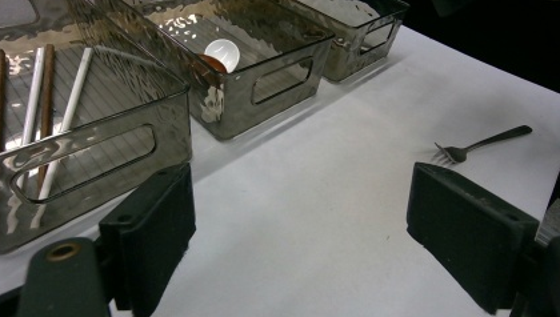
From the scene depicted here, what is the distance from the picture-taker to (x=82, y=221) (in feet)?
0.68

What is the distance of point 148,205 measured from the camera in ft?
0.23

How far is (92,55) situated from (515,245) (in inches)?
16.44

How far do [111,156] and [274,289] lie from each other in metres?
0.18

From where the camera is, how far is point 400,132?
33.6cm

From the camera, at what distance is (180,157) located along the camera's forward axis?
24.8 cm

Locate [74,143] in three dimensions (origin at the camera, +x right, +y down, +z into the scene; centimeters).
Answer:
(-12.2, -0.9, 16.8)

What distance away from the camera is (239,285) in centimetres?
19.6

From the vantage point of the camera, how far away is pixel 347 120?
33.6 centimetres

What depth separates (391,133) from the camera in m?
0.33

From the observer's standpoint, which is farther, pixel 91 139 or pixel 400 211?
pixel 400 211

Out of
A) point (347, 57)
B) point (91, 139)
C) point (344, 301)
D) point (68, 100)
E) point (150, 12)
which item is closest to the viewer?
point (91, 139)

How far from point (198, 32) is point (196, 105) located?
0.20 meters

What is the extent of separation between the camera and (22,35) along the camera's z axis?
321mm

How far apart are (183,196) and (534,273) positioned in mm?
89

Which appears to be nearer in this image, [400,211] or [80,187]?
[80,187]

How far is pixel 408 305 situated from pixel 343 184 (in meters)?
0.11

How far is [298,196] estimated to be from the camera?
0.25 meters

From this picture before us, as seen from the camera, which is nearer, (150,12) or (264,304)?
(264,304)

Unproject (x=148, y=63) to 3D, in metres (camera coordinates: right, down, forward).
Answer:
(-0.112, -0.081, 0.243)

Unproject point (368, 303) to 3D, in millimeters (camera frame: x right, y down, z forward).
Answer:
(62, 101, 201)

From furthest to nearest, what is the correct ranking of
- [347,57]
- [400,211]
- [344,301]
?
[347,57], [400,211], [344,301]

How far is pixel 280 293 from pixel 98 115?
23.8 centimetres
